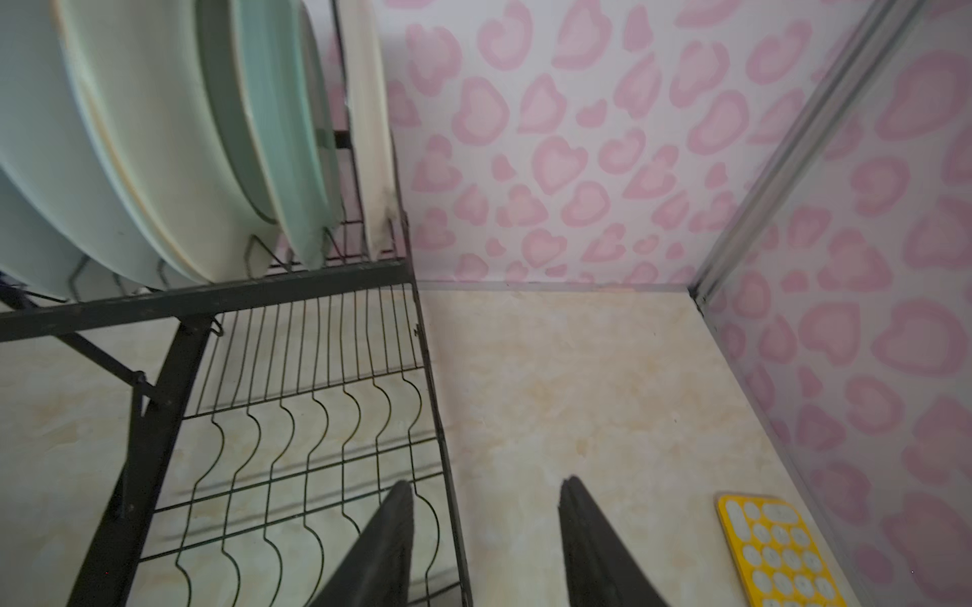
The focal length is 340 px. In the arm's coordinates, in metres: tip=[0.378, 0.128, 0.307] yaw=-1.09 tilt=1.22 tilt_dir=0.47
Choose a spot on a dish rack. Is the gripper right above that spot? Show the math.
Dish rack: pixel (285, 418)
Spot straight below the gripper: (472, 599)
Gap right in the picture ~ -0.217 m
Gap up in the picture ~ 0.152 m
Picture right, in the arm's axes = (cos(yaw), sin(yaw)) = (cos(-1.09), sin(-1.09)) = (0.462, -0.887)
Picture up, in the arm's axes = (-sin(yaw), cos(yaw)) = (0.887, 0.462)
Move = gap right * picture right + gap up * picture up = -0.217 * (0.462, -0.887) + 0.152 * (0.887, 0.462) = (0.035, 0.263) m
New position = tip + move = (0.378, 0.128) + (0.035, 0.263) = (0.413, 0.391) m
Distance to move = sqrt(0.035**2 + 0.263**2) = 0.265 m
Lined up (within 0.02 m)? 0.265 >= 0.02, so no
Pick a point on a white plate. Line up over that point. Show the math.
White plate: pixel (126, 41)
Spot straight below the gripper: (472, 599)
Gap right in the picture ~ -0.146 m
Gap up in the picture ~ 0.143 m
Picture right, in the arm's axes = (cos(yaw), sin(yaw)) = (cos(-1.09), sin(-1.09)) = (0.462, -0.887)
Picture up, in the arm's axes = (-sin(yaw), cos(yaw)) = (0.887, 0.462)
Move = gap right * picture right + gap up * picture up = -0.146 * (0.462, -0.887) + 0.143 * (0.887, 0.462) = (0.059, 0.196) m
New position = tip + move = (0.378, 0.128) + (0.059, 0.196) = (0.437, 0.324) m
Distance to move = sqrt(0.059**2 + 0.196**2) = 0.205 m
Lined up already (within 0.02 m)? 0.205 >= 0.02, so no
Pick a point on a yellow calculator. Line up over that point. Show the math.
Yellow calculator: pixel (784, 574)
Spot straight below the gripper: (472, 599)
Gap right in the picture ~ 0.299 m
Gap up in the picture ~ 0.015 m
Picture right, in the arm's axes = (cos(yaw), sin(yaw)) = (cos(-1.09), sin(-1.09)) = (0.462, -0.887)
Picture up, in the arm's axes = (-sin(yaw), cos(yaw)) = (0.887, 0.462)
Move = gap right * picture right + gap up * picture up = 0.299 * (0.462, -0.887) + 0.015 * (0.887, 0.462) = (0.151, -0.258) m
New position = tip + move = (0.378, 0.128) + (0.151, -0.258) = (0.529, -0.130) m
Distance to move = sqrt(0.151**2 + (-0.258)**2) = 0.299 m
Lined up already (within 0.02 m)? 0.299 >= 0.02, so no
